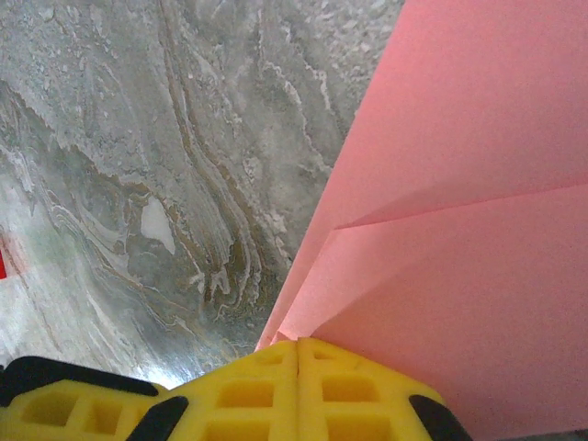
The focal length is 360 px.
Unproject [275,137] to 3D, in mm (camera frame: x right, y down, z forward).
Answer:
(-5, -20, 87)

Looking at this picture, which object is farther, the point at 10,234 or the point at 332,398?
the point at 10,234

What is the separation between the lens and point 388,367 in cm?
7.7

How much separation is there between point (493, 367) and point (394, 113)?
4.9cm

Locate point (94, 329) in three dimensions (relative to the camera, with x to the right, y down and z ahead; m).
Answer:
(-0.104, 0.056, 0.185)

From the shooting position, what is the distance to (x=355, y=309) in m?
0.080

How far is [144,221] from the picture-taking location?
13.2cm

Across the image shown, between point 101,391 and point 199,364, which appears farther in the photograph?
point 199,364

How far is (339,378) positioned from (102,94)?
0.424ft

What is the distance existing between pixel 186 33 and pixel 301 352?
3.54 inches

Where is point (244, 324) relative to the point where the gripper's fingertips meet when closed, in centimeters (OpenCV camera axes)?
(-1.6, -0.4, 1.5)

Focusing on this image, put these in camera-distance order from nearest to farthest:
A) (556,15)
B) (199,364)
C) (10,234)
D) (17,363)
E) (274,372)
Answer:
(556,15) < (274,372) < (17,363) < (199,364) < (10,234)

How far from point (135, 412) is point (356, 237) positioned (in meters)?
0.076

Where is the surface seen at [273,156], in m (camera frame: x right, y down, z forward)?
(-0.005, -0.016, 0.088)

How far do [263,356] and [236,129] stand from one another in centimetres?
5.7

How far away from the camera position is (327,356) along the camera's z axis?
80 mm

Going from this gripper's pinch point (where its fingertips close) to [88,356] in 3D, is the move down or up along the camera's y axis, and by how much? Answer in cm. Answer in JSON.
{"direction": "down", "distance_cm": 4.0}

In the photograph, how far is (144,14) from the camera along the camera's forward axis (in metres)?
0.109

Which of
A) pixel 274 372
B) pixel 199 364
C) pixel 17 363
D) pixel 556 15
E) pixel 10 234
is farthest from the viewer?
pixel 10 234

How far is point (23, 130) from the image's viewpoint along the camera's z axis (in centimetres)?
19.3

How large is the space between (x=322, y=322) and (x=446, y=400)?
31 millimetres

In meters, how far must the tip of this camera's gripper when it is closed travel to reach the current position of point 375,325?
0.026

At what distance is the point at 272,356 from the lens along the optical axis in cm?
8.1

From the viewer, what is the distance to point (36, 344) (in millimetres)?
262

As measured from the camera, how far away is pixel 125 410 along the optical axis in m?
0.096

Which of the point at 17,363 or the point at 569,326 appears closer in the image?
the point at 569,326

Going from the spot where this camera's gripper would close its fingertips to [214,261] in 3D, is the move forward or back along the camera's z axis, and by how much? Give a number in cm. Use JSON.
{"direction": "forward", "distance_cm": 1.8}
